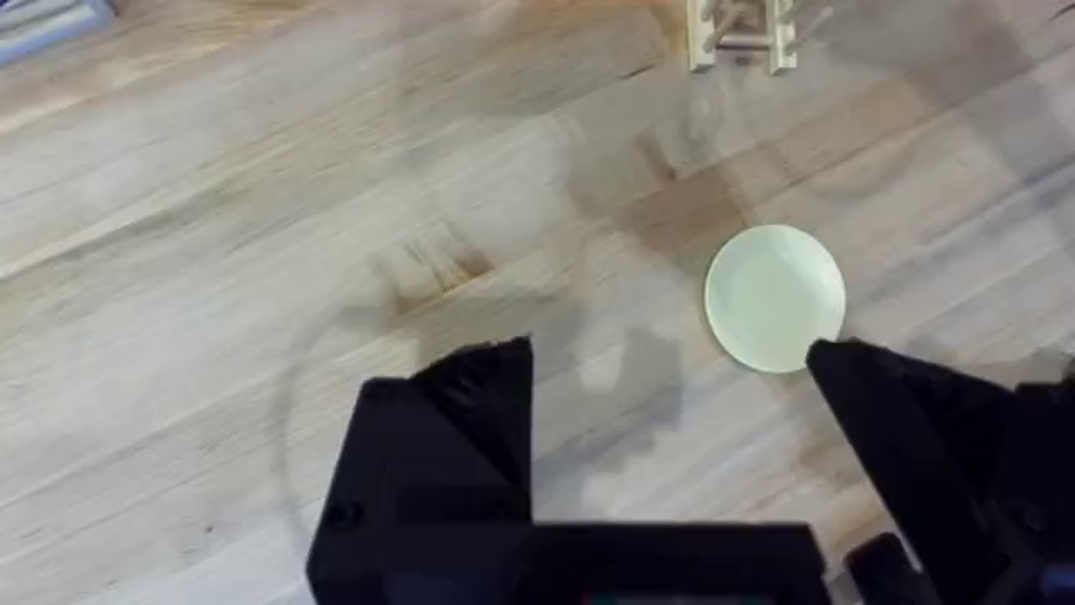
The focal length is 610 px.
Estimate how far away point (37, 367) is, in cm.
40.9
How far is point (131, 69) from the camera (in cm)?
43.1
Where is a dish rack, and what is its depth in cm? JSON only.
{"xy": [741, 31], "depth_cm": 49.5}
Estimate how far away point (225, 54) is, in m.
0.440
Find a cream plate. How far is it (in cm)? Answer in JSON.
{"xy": [775, 298], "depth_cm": 47.7}
